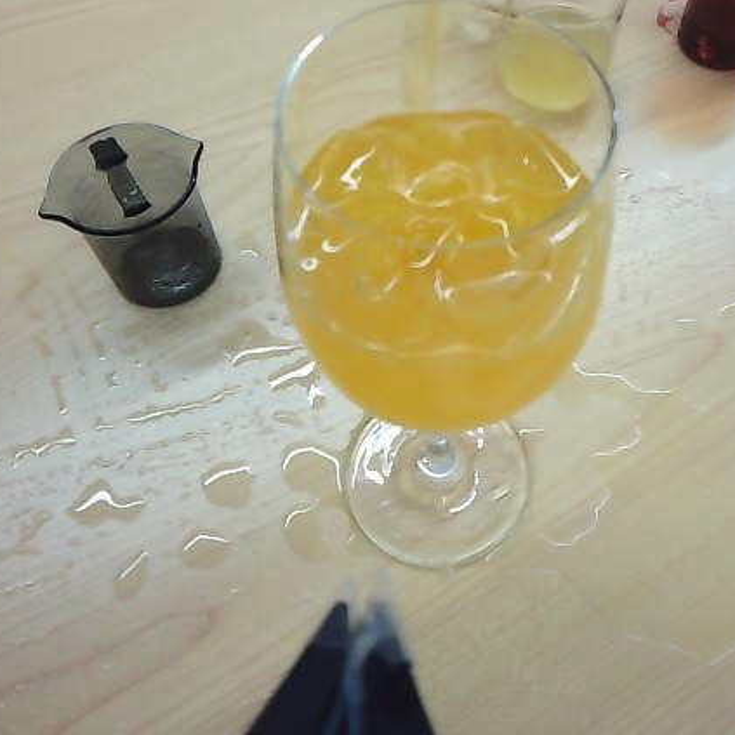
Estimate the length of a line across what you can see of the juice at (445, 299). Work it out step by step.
Real span ≈ 7.7 cm
Endpoints: (445, 112), (445, 428)
Span in the image = 428 - 112 = 316 px
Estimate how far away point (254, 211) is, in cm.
38.9
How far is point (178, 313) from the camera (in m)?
0.36
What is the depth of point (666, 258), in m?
0.38
